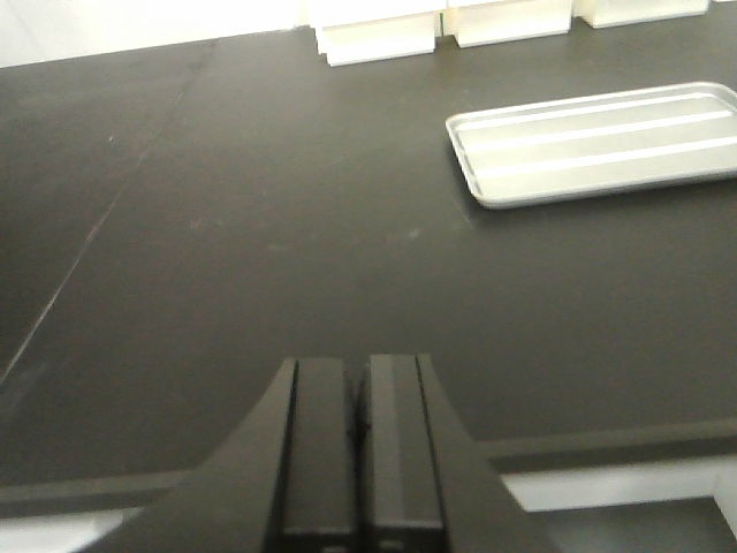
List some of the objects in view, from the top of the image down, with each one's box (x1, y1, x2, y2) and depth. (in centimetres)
- white plastic bin: [310, 0, 445, 66], 65.2 cm
- silver metal tray: [446, 83, 737, 209], 43.9 cm

